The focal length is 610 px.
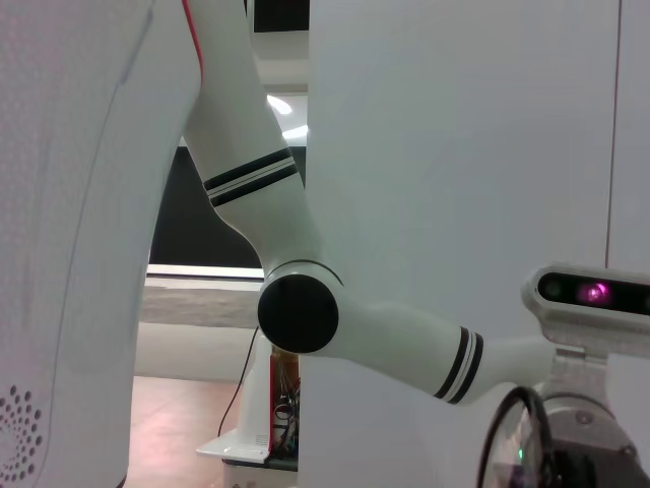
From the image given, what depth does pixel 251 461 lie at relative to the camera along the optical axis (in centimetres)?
172.7

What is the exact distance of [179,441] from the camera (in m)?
2.294

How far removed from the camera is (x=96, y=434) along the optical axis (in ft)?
0.923

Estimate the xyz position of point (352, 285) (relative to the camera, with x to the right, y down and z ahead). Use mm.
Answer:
(25, 46, 726)

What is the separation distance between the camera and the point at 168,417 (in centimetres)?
250.0

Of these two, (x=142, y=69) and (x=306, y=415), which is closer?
(x=142, y=69)

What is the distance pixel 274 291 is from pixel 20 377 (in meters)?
0.220

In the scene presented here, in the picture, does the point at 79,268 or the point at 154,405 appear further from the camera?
the point at 154,405

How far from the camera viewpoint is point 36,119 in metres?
0.225

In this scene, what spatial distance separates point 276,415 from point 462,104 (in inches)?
46.93

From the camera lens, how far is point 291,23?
105.92 inches

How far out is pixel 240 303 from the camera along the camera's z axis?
314.3cm

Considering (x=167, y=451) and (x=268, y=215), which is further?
(x=167, y=451)

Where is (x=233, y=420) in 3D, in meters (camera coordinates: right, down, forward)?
(-0.387, 0.680, 2.414)

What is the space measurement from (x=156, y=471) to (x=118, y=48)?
6.828ft

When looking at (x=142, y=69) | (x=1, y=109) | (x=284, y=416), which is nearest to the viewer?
(x=1, y=109)

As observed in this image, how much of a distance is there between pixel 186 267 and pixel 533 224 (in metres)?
2.892

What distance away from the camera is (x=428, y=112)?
0.707 metres

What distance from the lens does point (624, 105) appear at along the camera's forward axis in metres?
0.663

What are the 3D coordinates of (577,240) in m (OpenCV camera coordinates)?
(0.266, -0.007, 0.673)

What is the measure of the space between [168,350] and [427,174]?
2.265 m

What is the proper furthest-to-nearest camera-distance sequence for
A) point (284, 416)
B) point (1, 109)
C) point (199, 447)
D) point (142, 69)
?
point (199, 447) > point (284, 416) > point (142, 69) > point (1, 109)

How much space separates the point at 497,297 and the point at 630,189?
0.590 ft
